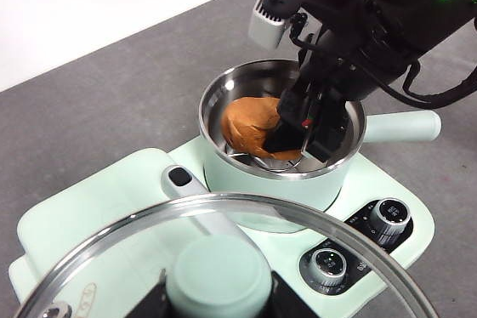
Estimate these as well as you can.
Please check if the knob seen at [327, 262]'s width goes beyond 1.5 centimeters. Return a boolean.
true
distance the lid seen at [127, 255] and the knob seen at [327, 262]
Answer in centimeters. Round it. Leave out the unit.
18
